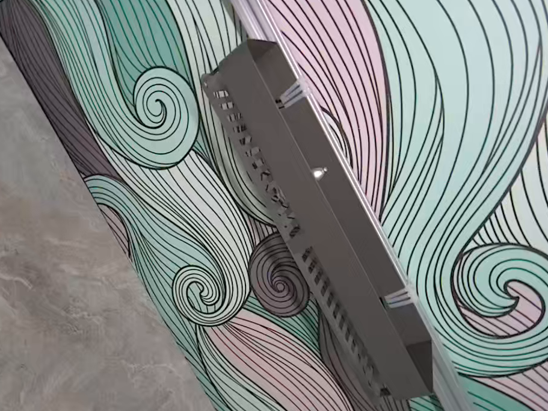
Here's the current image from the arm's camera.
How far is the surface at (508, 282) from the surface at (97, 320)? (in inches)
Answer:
22
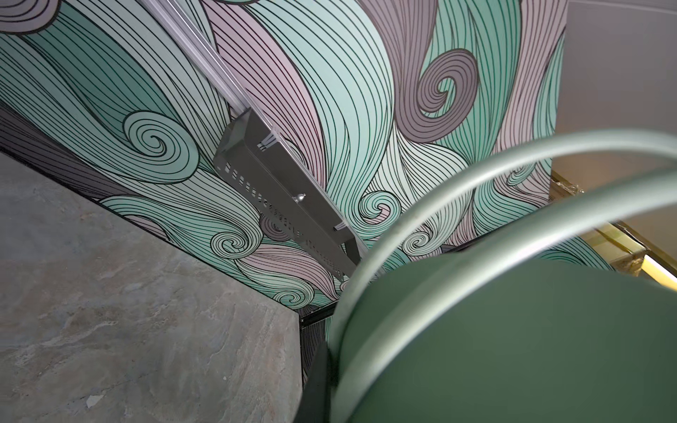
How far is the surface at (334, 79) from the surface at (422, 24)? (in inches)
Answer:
7
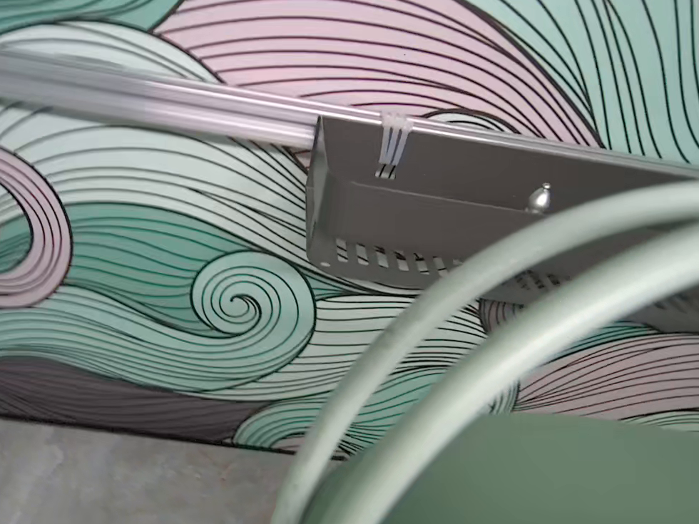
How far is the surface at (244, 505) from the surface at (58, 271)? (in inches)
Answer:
13
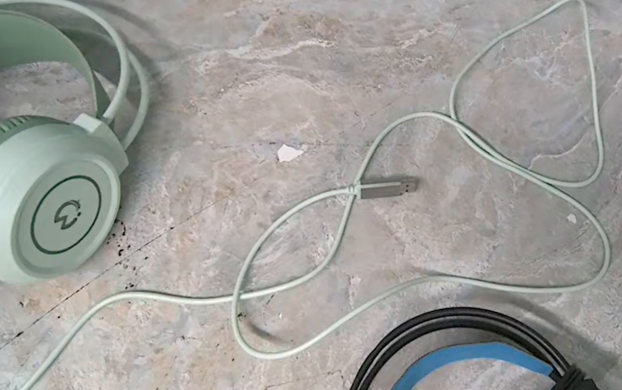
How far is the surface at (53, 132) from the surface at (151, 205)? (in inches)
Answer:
4
